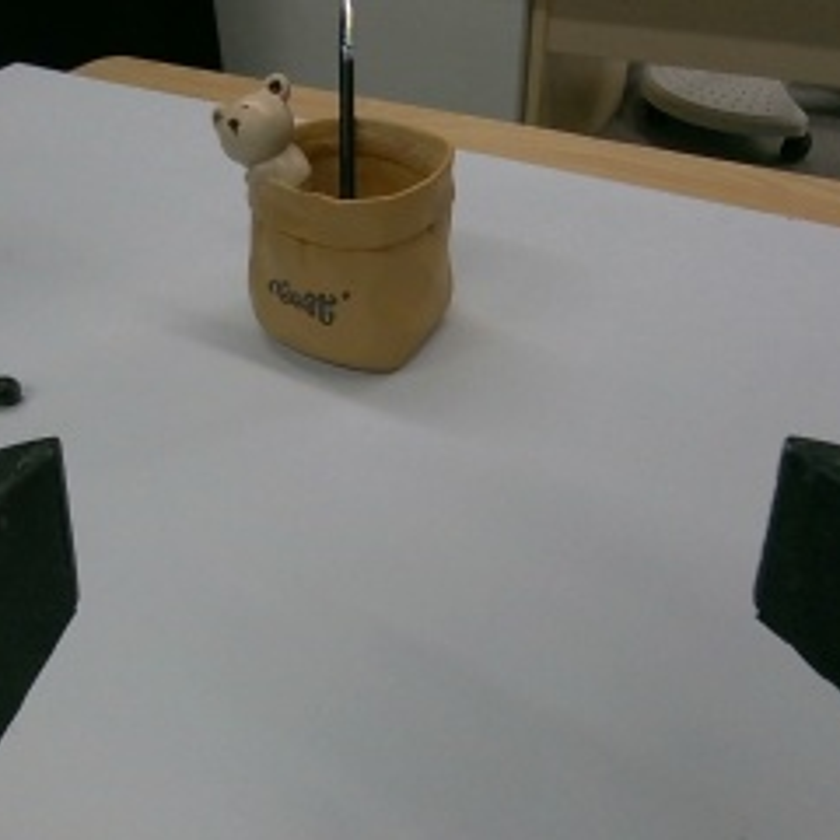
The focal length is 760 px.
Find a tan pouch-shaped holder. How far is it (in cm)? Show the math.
Location: (348, 257)
Opposite edges: (253, 245), (446, 245)
Span in pixels = 446 - 253 = 193 px
Actual span: about 7.3 cm
Depth = focal length * actual span / span in pixels = 760 * 7.3 / 193 = 28.7 cm
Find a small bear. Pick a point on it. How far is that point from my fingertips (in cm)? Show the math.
Where the fingertips would meet: pixel (404, 477), depth: about 11.2 cm
Small bear: pixel (250, 120), depth: about 26.0 cm
Ahead = object depth - fingertip depth = 26.0 - 11.2 = 14.8 cm
Right of the fingertips: about -4.1 cm
Down from the fingertips: about -11.1 cm
Total distance = sqrt(ahead^2 + right^2 + down^2) = sqrt(14.8^2 + (-4.1)^2 + (-11.1)^2) = 18.9 cm
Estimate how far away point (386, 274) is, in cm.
27.5
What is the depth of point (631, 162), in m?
0.47
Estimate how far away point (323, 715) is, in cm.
20.4
